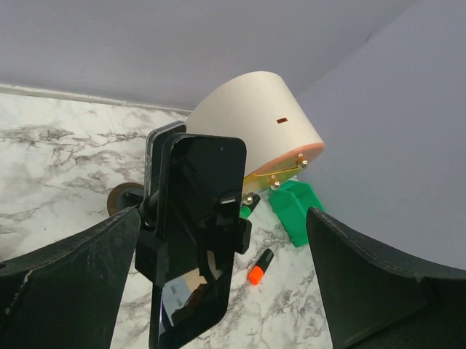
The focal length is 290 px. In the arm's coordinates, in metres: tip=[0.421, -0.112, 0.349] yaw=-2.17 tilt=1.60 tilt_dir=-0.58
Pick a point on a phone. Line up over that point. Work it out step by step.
Phone: pixel (202, 166)
Spot straight below the gripper: (179, 244)
Error right in the image ≈ -0.008 m (measured parallel to the ground, though from here the point appears right of the landing spot)
Error up in the image ≈ 0.038 m
Image right, in the arm's axes = (cos(yaw), sin(yaw)) = (cos(-2.17), sin(-2.17)) = (-0.564, -0.826)
Image up, in the arm's axes = (-sin(yaw), cos(yaw)) = (0.826, -0.564)
Move = error right × image right + error up × image up = -0.008 × (-0.564, -0.826) + 0.038 × (0.826, -0.564) = (0.036, -0.015) m
Target = tip + move = (0.421, -0.112) + (0.036, -0.015) = (0.457, -0.127) m
Distance to move = √(0.036² + (-0.015)²) = 0.039 m
Lined up to begin with (within 0.02 m)? 0.039 ≥ 0.02, so no
